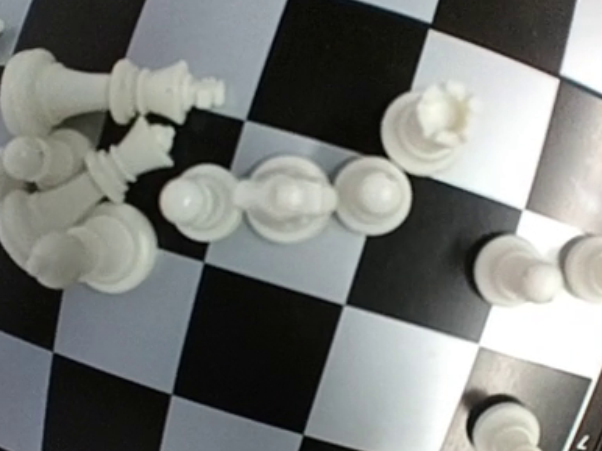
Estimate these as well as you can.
[INFO] camera range to the point at <17, 373>: 11.6 cm
[INFO] the point at <287, 408> vs the point at <440, 131> closest: the point at <440, 131>
[INFO] est. distance the point at <396, 217> to the point at <367, 297>: 1.8 cm
[INFO] depth of the point at <367, 297>: 11.0 cm
[INFO] point-to-point distance the point at <440, 131>–the point at <200, 429>: 8.3 cm
[INFO] the point at <287, 408> to the point at <17, 373> dist: 6.9 cm
